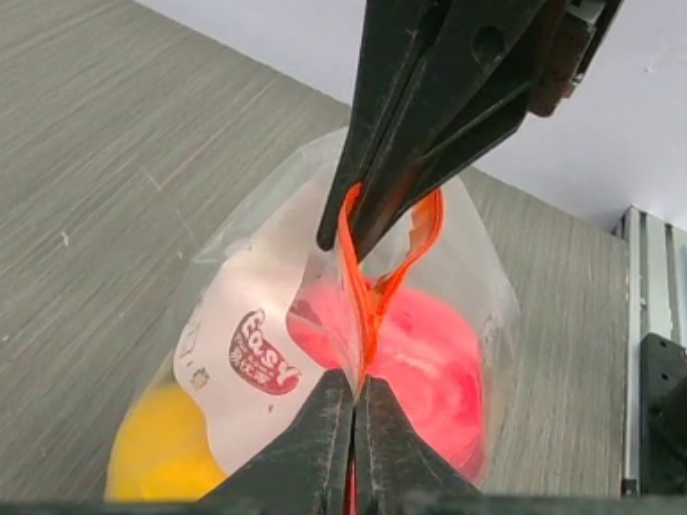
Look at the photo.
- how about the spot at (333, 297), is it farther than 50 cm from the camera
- no
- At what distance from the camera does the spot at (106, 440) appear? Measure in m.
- 0.358 m
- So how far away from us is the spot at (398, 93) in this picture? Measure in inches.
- 7.6 in
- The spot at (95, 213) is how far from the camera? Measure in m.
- 0.480 m
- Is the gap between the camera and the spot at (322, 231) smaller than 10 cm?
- no
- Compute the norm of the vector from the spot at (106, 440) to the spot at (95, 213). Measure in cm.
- 18.0 cm
